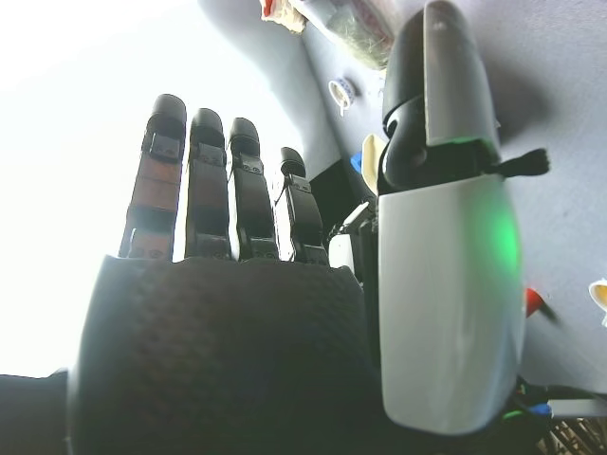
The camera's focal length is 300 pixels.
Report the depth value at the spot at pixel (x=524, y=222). It's about 12.1 inches away.
